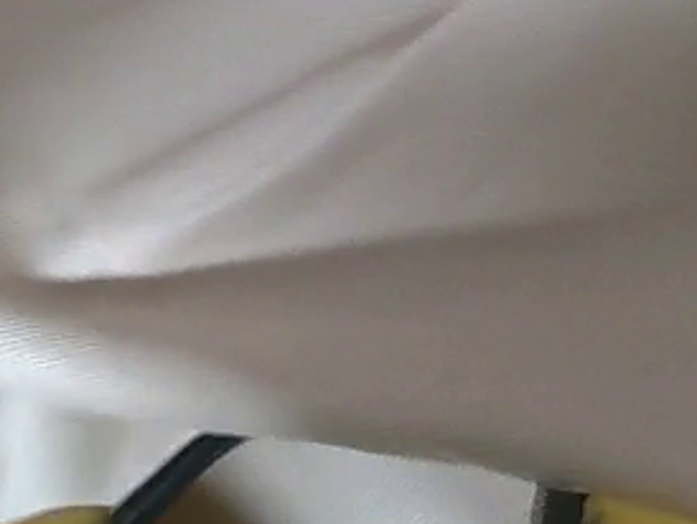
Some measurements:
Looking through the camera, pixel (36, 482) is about 18.2cm away.
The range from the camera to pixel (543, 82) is 15.7cm.
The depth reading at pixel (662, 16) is 15.0cm.
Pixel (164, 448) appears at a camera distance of 17.6cm.
